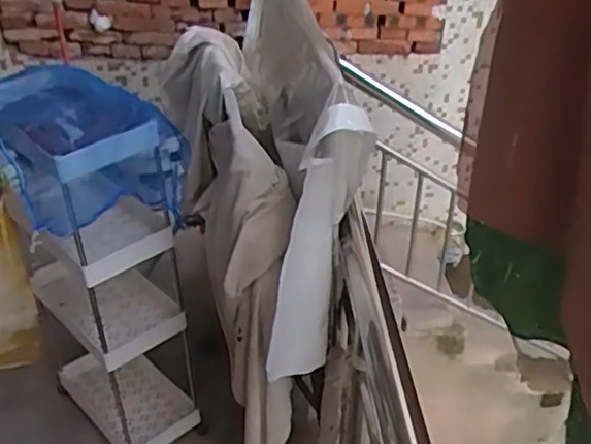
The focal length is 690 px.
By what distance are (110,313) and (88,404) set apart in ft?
0.996

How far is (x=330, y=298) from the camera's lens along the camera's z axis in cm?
121.9

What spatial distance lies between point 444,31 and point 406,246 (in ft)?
2.530

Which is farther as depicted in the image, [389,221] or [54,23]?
[389,221]

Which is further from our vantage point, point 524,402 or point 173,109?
point 524,402

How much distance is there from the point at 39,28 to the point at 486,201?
1.456 metres

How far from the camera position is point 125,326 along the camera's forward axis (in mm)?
1630

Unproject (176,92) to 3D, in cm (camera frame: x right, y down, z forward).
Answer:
(-24.3, -26.6, 143.6)

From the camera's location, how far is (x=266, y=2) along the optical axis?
1.515 meters

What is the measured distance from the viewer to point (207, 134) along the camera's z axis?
1.346 meters

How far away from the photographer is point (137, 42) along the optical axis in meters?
2.282

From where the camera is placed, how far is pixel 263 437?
53.69 inches

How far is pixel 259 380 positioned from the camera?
1.302 metres

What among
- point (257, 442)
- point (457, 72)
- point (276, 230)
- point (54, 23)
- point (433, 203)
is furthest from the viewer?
point (433, 203)

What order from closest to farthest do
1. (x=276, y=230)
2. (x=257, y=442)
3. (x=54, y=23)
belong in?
(x=276, y=230) < (x=257, y=442) < (x=54, y=23)

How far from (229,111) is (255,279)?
0.313 metres

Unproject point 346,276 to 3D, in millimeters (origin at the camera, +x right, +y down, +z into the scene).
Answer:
(89, 95, 1219)

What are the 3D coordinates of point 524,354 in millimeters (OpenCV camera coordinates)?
(877, 507, 2627)

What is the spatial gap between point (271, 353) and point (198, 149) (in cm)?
45.1

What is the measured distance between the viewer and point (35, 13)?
2.169 meters

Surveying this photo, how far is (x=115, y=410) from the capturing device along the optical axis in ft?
5.917

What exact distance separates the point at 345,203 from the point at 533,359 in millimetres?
1792

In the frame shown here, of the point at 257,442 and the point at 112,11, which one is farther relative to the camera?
the point at 112,11
